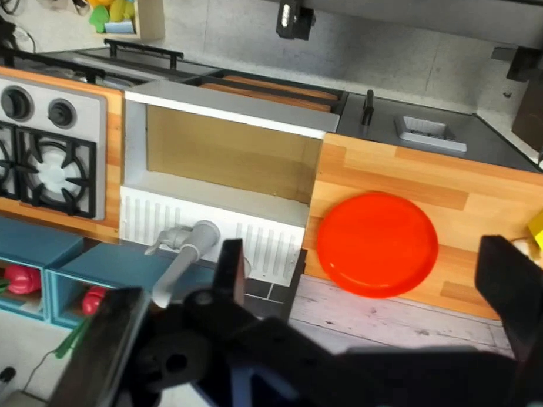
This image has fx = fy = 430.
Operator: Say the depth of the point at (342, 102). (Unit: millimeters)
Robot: 1038 mm.
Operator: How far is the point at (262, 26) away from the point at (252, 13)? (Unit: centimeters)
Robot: 4.4 cm.
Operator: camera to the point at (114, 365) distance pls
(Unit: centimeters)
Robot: 8.9 cm.
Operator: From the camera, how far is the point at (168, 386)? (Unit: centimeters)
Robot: 11.5 cm.
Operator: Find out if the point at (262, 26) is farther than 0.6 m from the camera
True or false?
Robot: True.
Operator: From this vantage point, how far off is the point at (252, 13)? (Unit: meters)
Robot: 1.240 m.
